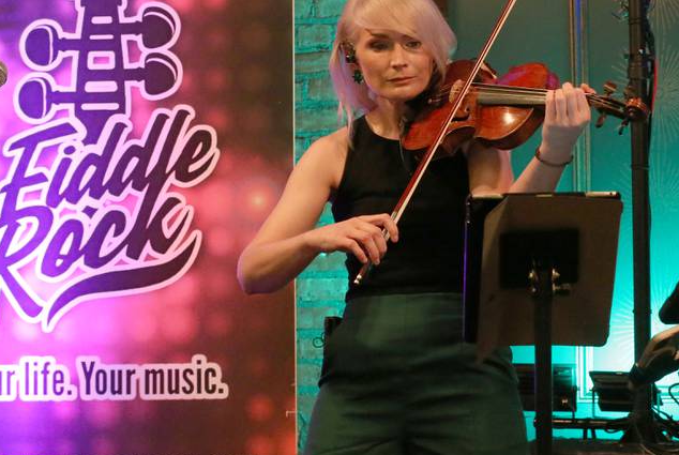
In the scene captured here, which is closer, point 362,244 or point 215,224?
point 362,244

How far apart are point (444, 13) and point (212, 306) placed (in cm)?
121

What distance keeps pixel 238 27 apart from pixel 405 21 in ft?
4.70

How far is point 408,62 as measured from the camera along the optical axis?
1863 millimetres

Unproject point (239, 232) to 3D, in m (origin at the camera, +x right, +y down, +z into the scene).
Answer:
(-0.30, 0.02, 3.16)

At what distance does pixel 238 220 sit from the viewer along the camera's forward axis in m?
3.15

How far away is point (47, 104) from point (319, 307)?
1.07 m

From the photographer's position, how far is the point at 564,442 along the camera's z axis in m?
2.51

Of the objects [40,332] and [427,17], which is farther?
[40,332]

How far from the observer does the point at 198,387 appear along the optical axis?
3129mm

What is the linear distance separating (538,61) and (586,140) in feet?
1.00

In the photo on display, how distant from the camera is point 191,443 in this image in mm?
3119

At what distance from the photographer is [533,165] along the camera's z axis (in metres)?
1.78

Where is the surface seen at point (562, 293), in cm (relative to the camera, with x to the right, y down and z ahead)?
(36, 11, 167)

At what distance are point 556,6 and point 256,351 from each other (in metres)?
1.50

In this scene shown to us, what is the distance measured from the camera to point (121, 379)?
3146mm

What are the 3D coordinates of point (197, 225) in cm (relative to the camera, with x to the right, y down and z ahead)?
(-43, -1, 316)

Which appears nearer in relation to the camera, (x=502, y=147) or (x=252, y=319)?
(x=502, y=147)

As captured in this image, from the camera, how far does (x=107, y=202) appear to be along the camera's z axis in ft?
10.4

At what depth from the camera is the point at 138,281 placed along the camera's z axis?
10.4 feet

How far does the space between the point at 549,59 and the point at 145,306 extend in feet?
5.05
